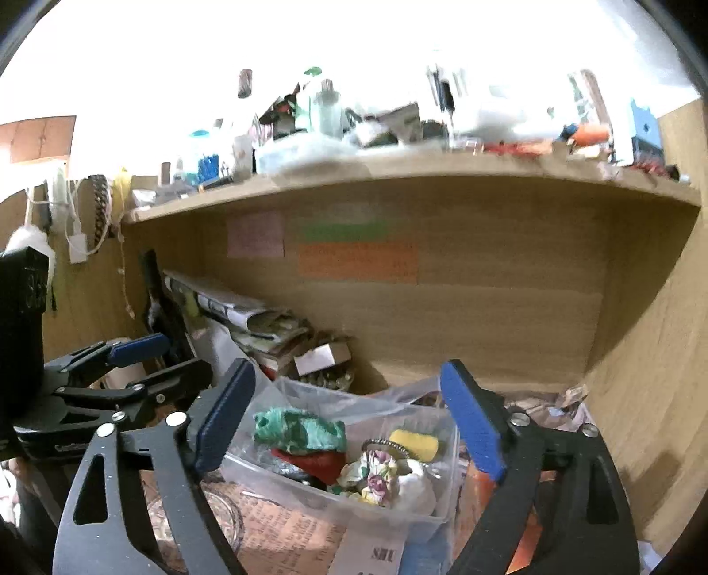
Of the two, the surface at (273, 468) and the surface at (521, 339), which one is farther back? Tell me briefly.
The surface at (521, 339) sits farther back.
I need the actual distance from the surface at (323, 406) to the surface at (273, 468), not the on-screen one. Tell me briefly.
137 mm
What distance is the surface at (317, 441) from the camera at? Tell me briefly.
It's roughly 266 mm from the lens.
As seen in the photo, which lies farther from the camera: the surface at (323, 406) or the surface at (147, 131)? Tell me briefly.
That's the surface at (147, 131).
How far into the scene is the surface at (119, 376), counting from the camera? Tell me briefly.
315 mm from the camera.
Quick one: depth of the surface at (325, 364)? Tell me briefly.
Depth: 422 mm.
